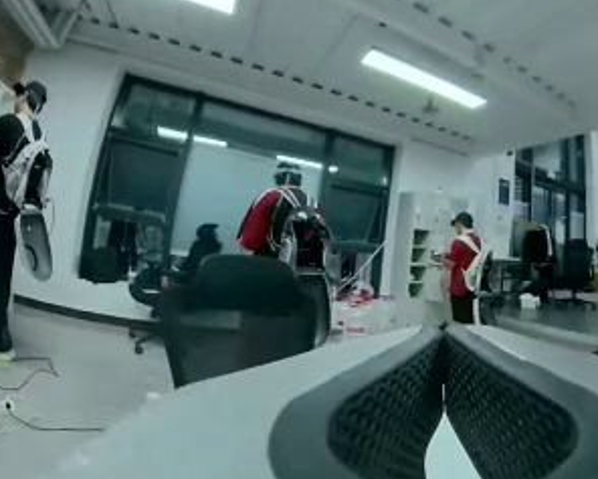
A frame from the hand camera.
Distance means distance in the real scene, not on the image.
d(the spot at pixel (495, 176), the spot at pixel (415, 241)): 2.2 meters
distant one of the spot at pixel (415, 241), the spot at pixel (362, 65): The spot at pixel (415, 241)
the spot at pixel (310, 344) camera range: 1.1 meters
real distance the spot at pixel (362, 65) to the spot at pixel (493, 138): 2.3 meters
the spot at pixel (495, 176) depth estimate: 4.3 meters
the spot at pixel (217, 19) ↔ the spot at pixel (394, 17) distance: 1.7 meters
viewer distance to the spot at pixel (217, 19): 2.5 meters
